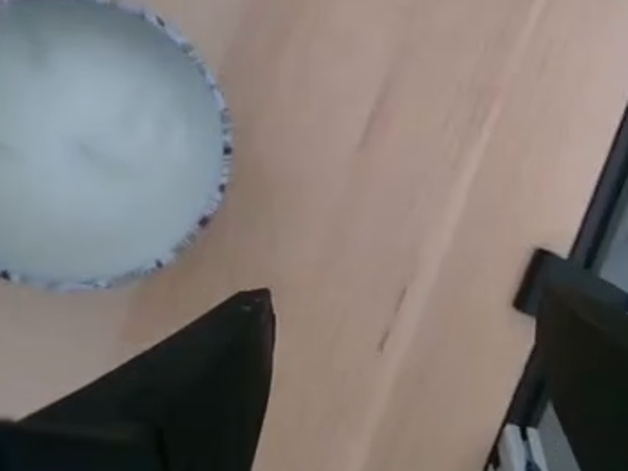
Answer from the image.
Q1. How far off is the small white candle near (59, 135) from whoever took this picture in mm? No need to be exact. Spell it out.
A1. one hundred twenty millimetres

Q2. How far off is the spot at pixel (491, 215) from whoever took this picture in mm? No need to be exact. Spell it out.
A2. two hundred seven millimetres

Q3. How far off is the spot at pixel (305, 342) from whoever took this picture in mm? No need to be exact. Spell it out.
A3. one hundred eighty-six millimetres

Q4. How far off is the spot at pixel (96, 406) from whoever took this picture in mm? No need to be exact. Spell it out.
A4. sixty-four millimetres

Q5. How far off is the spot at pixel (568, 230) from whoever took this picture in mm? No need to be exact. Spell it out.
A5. two hundred twenty-four millimetres

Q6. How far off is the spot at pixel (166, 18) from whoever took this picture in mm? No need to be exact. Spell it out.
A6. one hundred forty-seven millimetres

